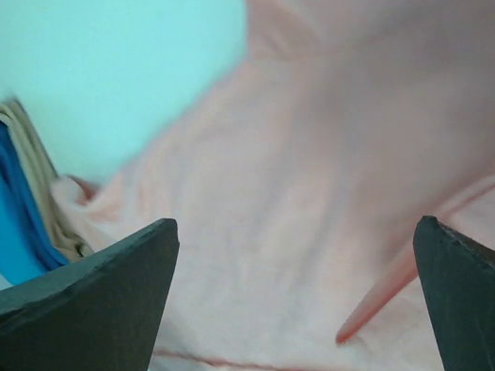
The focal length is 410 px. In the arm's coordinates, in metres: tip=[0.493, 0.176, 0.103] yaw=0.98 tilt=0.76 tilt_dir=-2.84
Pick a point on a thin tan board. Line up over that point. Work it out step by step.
Thin tan board: at (41, 182)
Going straight down, the gripper lands at: (394, 154)
Error right in the picture ≈ -0.412 m
Error up in the picture ≈ -0.121 m
Picture right, in the arm's axes = (cos(yaw), sin(yaw)) = (cos(0.98), sin(0.98)) = (0.557, 0.830)
Picture up, in the arm's axes = (-sin(yaw), cos(yaw)) = (-0.830, 0.557)
Move = error right * picture right + error up * picture up = -0.412 * (0.557, 0.830) + (-0.121) * (-0.830, 0.557) = (-0.129, -0.409) m
New position = tip + move = (0.493, 0.176) + (-0.129, -0.409) = (0.364, -0.233) m
Length of the move = sqrt((-0.129)^2 + (-0.409)^2) = 0.429 m
Already lined up (within 0.02 m)? 0.429 >= 0.02, so no
